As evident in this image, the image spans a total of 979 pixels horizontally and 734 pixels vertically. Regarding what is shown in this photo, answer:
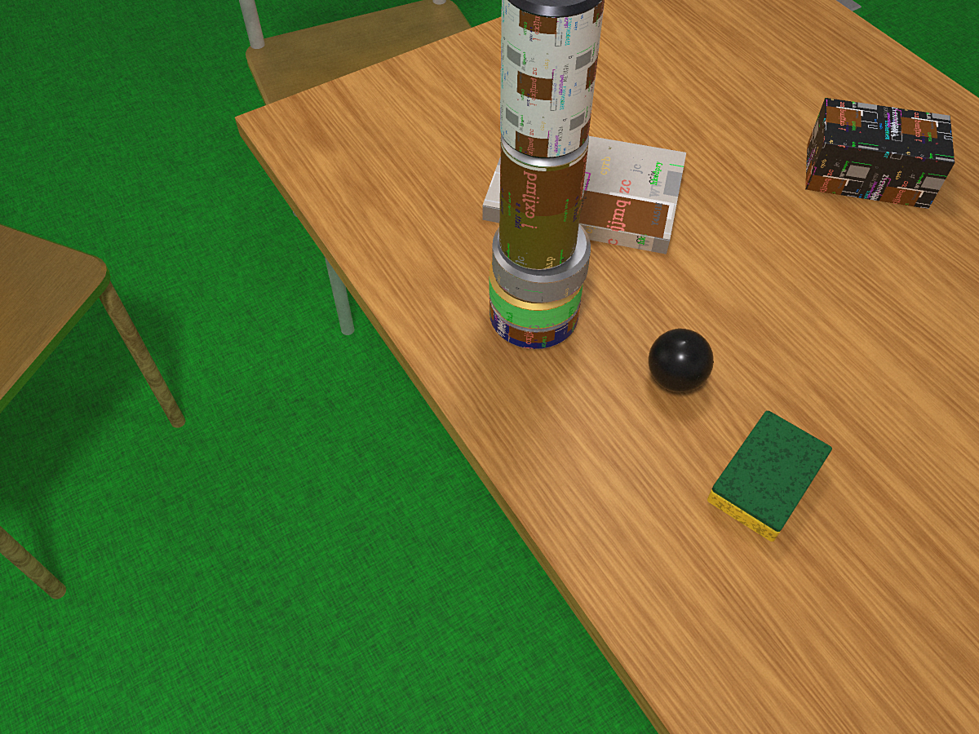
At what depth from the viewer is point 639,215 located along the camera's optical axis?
89.4 cm

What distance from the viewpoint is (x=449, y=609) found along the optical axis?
1.55 m

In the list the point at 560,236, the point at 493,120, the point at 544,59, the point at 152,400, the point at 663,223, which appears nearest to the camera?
the point at 544,59

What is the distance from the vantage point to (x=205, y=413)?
1782mm

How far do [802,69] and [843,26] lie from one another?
110mm

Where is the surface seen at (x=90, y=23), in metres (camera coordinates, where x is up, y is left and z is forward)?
(0.985, 1.142, 2.530)

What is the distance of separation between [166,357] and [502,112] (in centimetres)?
142.1

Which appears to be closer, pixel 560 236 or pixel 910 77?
pixel 560 236

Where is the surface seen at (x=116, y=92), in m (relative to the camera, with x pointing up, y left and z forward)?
(0.732, 0.995, 2.355)

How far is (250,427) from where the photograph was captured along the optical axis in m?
1.76

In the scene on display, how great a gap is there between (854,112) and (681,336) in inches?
13.95

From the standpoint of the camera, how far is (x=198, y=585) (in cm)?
157.7

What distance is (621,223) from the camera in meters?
0.89

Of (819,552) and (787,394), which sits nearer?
(819,552)

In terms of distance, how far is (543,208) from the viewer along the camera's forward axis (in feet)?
2.22

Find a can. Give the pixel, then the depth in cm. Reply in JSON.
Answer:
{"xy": [540, 206], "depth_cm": 67.6}

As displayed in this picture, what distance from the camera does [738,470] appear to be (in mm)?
723

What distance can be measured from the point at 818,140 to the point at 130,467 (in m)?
1.37

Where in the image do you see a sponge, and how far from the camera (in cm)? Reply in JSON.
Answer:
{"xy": [768, 475], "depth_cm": 72.0}
